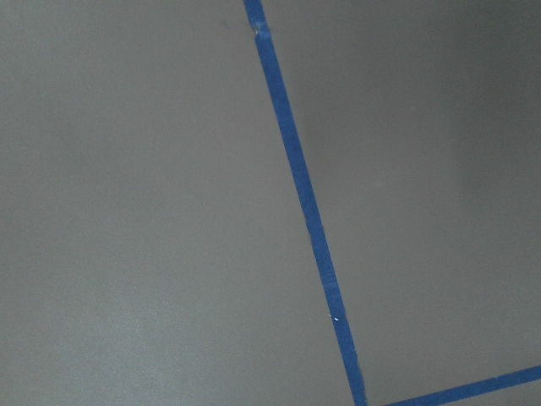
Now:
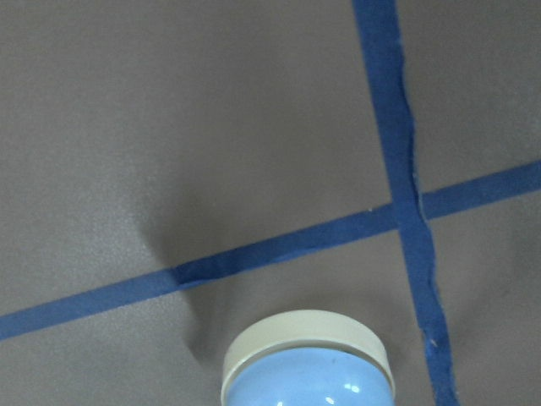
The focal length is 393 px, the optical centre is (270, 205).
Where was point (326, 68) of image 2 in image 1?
[326, 352]
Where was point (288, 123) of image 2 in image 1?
[310, 372]
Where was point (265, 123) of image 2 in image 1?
[300, 372]
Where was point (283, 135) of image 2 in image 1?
[307, 377]
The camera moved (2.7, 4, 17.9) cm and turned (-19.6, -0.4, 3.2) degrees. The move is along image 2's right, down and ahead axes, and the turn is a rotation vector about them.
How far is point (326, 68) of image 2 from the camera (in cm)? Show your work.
Match in image 1: (326, 352)
Lens distortion: small
With the camera's turn undone = (326, 352) rotated by (19.6, 0.4, -3.2) degrees = (329, 208)
Disparity in y = 208 - 68 = 140 px
Pixels from centre = 208 - 205 = 3 px
Depth = (focal length * move down - pixels from centre * move ahead) / disparity = (393 * 4 - 3 * 17.9) / 140 = (1572 - 53.7) / 140 = 1518.3 / 140 = 10.8 cm
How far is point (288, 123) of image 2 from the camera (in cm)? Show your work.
Match in image 1: (310, 372)
Lens distortion: small
With the camera's turn undone = (310, 372) rotated by (19.6, 0.4, -3.2) degrees = (315, 226)
Disparity in y = 226 - 123 = 103 px
Pixels from centre = 226 - 205 = 21 px
Depth = (focal length * move down - pixels from centre * move ahead) / disparity = (393 * 4 - 21 * 17.9) / 103 = (1572 - 375.9) / 103 = 1196.1 / 103 = 11.6 cm
